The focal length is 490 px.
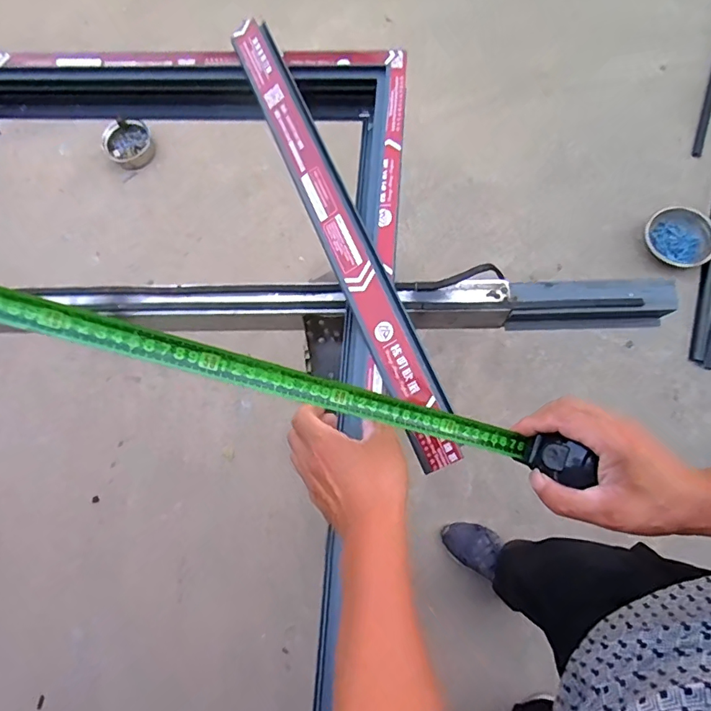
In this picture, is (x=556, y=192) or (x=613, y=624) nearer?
(x=613, y=624)

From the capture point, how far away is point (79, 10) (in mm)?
1861

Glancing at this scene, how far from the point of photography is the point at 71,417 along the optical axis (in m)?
1.38

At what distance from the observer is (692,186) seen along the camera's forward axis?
1.49 metres

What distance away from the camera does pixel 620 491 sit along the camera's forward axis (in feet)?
1.23

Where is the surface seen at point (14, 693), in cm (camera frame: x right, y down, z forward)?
(-83.8, 83.2, 120.1)

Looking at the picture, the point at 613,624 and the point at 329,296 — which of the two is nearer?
the point at 613,624

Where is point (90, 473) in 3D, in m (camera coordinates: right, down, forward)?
(-0.722, 0.320, 1.329)

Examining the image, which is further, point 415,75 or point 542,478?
point 415,75

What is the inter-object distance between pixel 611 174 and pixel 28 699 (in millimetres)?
2212

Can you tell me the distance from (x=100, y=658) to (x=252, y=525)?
0.48 meters

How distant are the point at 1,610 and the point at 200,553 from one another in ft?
1.70

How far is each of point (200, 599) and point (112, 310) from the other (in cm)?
90.7

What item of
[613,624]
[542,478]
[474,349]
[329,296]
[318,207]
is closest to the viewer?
[542,478]

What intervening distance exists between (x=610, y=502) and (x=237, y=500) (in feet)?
3.65

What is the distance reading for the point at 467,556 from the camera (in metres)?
1.21

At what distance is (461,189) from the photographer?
4.957 feet

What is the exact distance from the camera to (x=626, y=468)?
37.5cm

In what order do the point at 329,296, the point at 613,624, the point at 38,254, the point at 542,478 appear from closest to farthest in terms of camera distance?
the point at 542,478 → the point at 613,624 → the point at 329,296 → the point at 38,254

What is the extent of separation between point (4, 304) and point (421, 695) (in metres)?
0.36

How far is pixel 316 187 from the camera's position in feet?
2.00

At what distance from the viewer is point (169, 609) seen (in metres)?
1.25

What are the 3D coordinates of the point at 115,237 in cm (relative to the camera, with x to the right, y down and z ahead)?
(-76.2, -37.5, 154.9)
